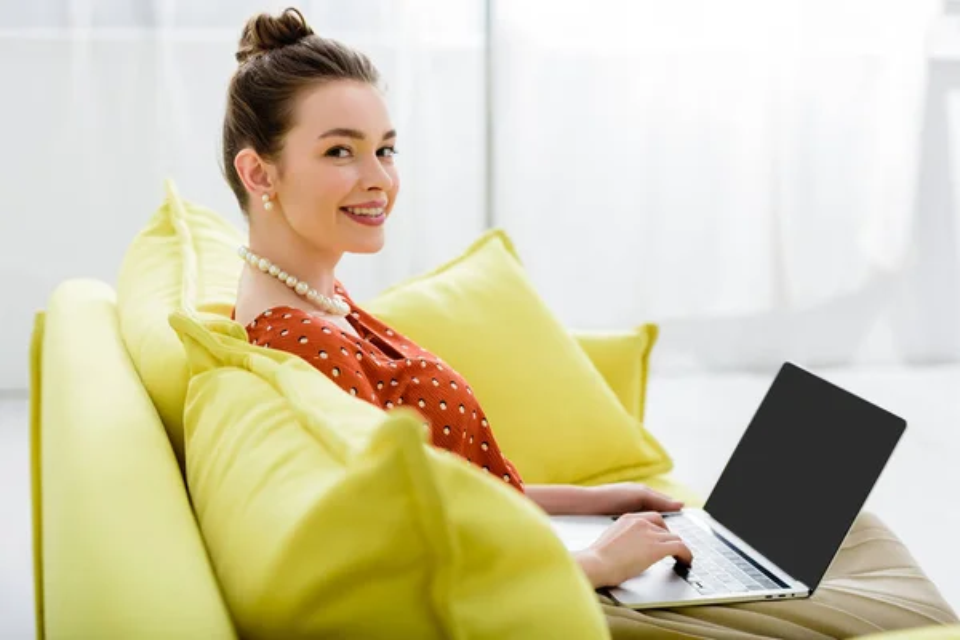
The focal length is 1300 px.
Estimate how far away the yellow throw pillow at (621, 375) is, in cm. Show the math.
Edges: (643, 324), (643, 422)
Actual size ≈ 16.9 cm
Apparent size = 422 - 324 = 98 px
Depth = focal length · actual size / apparent size = 1300 · 16.9 / 98 = 224.2 cm
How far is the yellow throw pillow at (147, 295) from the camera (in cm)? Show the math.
Edges: (167, 181), (181, 465)
Actual size ≈ 38.1 cm
Apparent size = √((181 - 167)² + (465 - 181)²) = 284 px
Depth = focal length · actual size / apparent size = 1300 · 38.1 / 284 = 174.4 cm
